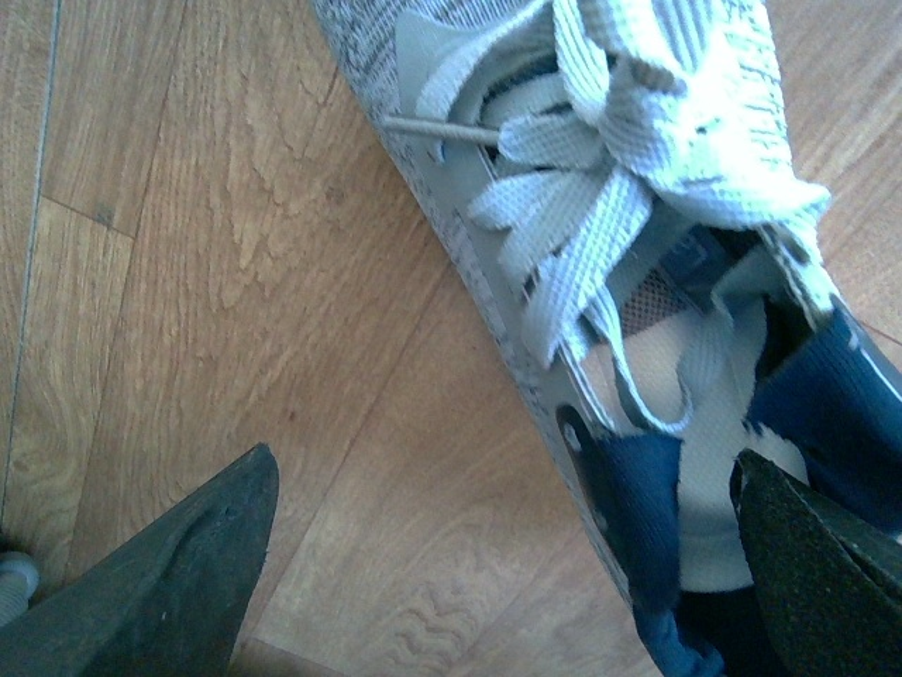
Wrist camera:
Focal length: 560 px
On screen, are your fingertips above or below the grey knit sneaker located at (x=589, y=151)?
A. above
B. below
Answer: B. below
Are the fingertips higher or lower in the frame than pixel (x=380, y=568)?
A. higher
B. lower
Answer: A. higher
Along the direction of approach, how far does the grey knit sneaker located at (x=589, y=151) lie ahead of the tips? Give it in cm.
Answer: 0.8 centimeters
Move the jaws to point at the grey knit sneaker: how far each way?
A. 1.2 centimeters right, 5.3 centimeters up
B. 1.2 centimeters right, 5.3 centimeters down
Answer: A. 1.2 centimeters right, 5.3 centimeters up
